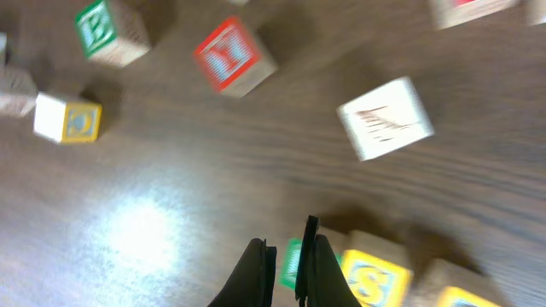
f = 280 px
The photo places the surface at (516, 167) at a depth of 14 cm.
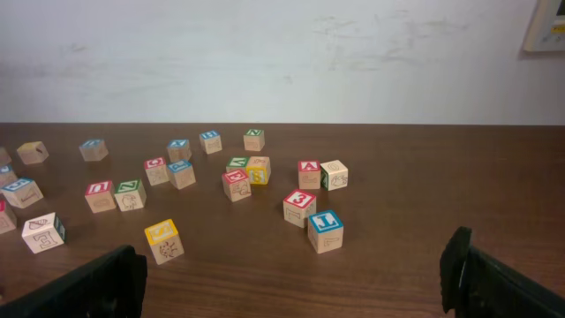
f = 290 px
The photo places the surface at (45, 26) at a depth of 59 cm.
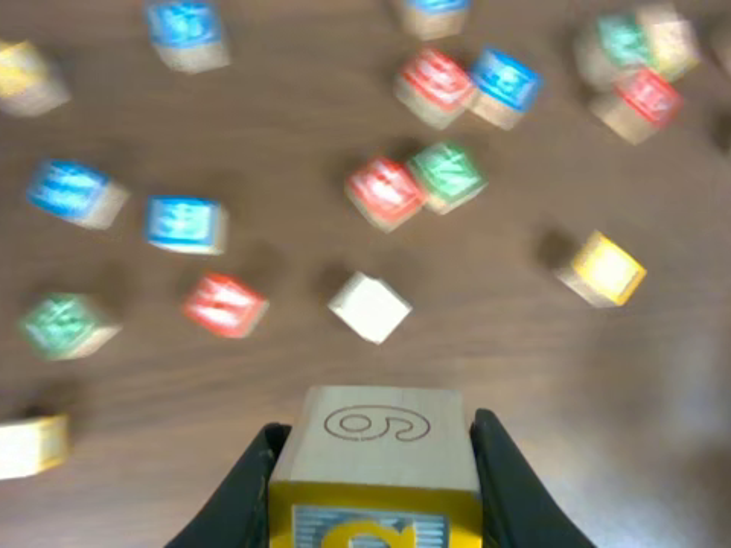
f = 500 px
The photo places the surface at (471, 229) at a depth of 35 cm.
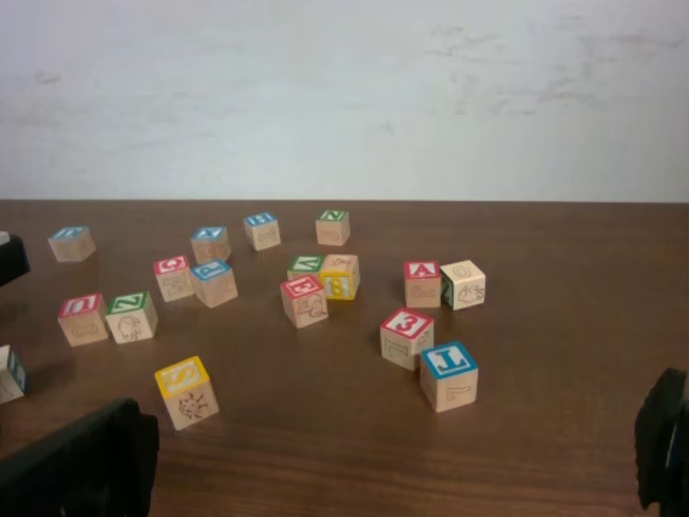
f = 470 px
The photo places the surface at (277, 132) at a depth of 61 cm.
